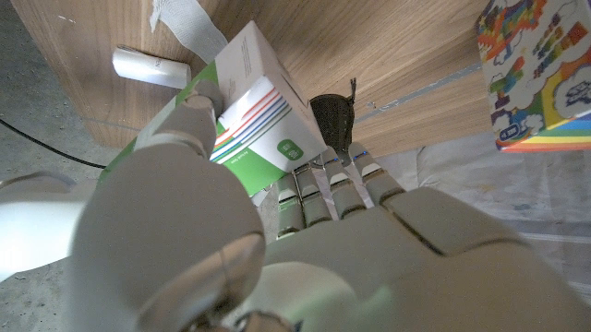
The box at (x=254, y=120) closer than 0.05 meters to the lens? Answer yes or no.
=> no
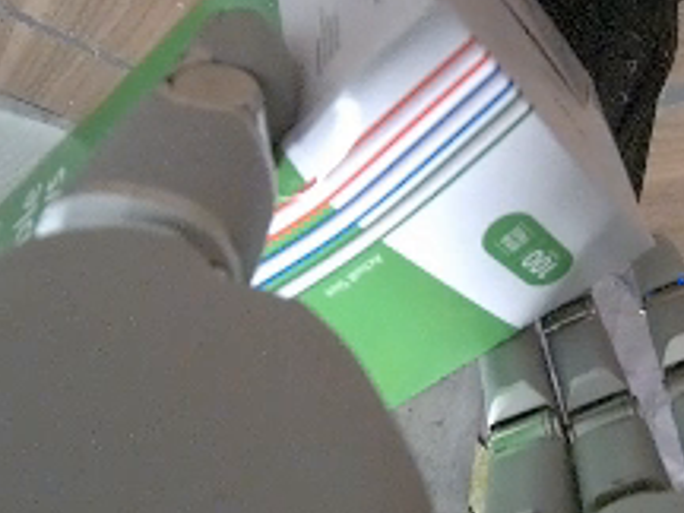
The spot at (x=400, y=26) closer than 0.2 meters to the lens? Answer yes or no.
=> yes
